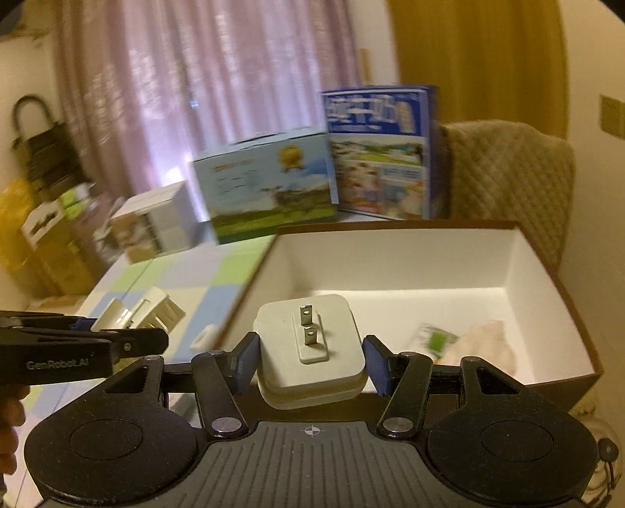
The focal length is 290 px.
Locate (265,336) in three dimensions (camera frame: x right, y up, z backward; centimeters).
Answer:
(-2.2, -3.1, -13.5)

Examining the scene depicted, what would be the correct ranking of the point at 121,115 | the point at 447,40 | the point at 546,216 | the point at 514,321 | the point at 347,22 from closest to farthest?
the point at 514,321, the point at 447,40, the point at 546,216, the point at 347,22, the point at 121,115

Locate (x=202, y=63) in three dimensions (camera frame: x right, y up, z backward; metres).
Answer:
(-0.558, 1.053, -1.138)

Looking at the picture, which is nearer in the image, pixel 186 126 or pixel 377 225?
pixel 377 225

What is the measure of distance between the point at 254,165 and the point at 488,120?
0.544 meters

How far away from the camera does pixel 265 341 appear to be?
0.133 metres

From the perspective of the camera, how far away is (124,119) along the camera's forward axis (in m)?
1.292

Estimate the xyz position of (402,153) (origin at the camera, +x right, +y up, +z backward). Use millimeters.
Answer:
(169, 220, -500)

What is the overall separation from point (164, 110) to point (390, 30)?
52.39 inches

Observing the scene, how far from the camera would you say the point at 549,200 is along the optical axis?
22.56 inches

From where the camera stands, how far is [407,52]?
478 millimetres

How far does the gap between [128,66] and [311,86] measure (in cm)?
106.9

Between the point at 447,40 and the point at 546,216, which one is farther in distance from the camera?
the point at 546,216

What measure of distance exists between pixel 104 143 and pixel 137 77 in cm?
49.6

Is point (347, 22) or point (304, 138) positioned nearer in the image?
point (304, 138)

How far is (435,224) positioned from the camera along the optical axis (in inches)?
14.01

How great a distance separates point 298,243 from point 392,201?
0.268 m

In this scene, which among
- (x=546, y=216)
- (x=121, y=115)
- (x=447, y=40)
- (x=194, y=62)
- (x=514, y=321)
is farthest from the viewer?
(x=121, y=115)

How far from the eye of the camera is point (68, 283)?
1041 millimetres

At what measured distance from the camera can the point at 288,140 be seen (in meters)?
0.515

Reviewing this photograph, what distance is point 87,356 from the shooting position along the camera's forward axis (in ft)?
0.335

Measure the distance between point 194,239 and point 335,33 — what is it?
45.43 inches

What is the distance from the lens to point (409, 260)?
0.393 meters
